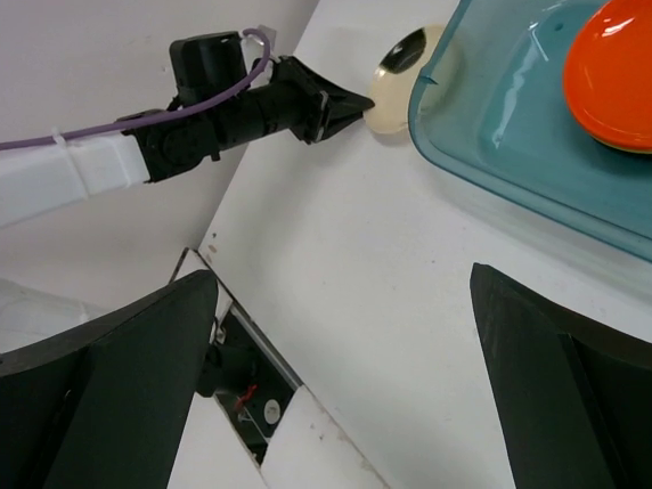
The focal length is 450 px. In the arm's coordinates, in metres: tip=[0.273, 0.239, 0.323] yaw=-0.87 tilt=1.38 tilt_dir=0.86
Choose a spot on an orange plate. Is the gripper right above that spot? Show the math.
Orange plate: pixel (644, 60)
Where the gripper would land: (596, 365)
Gap right in the image ≈ 0.099 m
Gap up in the image ≈ 0.215 m
Image right, in the arm's axes = (cos(yaw), sin(yaw)) = (cos(-0.87), sin(-0.87)) = (0.645, -0.764)
Image up, in the arm's axes = (-sin(yaw), cos(yaw)) = (0.764, 0.645)
Move = gap right * image right + gap up * image up = 0.099 * (0.645, -0.764) + 0.215 * (0.764, 0.645) = (0.228, 0.063) m
Target = tip + move = (0.273, 0.239) + (0.228, 0.063) = (0.501, 0.302) m
Length of the move = sqrt(0.228^2 + 0.063^2) = 0.237 m
Lined up (within 0.02 m)? 0.237 >= 0.02, so no
